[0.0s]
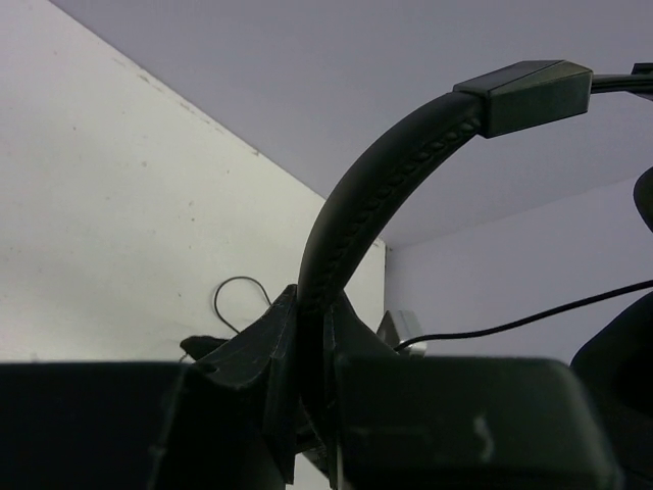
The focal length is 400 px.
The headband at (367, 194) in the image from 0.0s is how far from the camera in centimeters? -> 9.8 centimetres
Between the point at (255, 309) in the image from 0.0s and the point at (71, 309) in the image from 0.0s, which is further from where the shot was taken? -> the point at (255, 309) in the image from 0.0s
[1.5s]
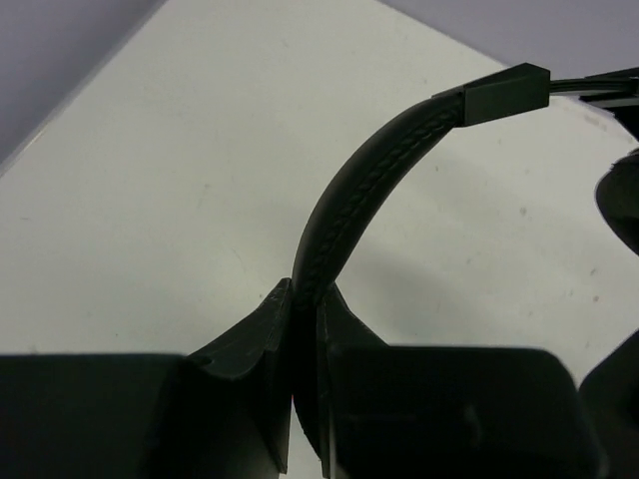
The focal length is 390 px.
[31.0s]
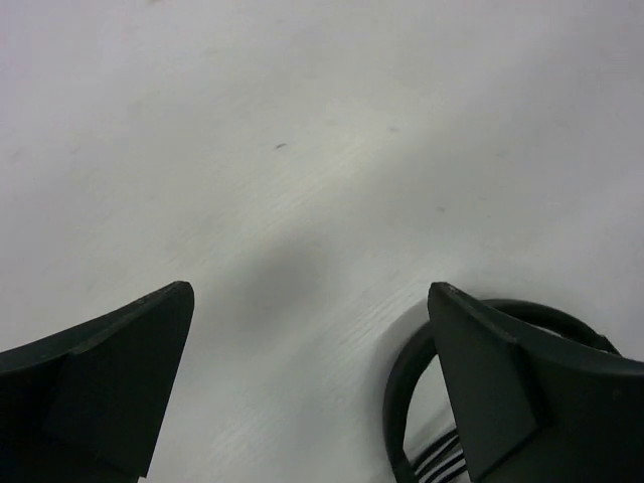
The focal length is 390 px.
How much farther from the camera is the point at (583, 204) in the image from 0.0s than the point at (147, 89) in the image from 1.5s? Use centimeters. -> 39.9 centimetres
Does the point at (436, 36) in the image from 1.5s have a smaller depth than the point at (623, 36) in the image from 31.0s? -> no
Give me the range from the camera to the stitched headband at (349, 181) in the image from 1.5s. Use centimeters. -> 11.3 centimetres
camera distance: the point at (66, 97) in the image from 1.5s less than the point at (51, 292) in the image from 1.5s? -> no
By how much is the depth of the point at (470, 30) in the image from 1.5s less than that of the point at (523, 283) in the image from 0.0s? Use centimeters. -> 40.5 centimetres
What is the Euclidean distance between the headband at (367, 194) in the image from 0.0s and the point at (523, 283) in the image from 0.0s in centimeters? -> 84.9 centimetres
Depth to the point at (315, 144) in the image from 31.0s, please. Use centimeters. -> 25.6 centimetres
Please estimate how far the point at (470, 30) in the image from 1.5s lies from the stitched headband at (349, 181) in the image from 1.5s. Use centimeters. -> 42.4 centimetres
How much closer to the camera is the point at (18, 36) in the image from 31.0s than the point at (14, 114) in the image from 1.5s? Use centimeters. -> 16.8 centimetres
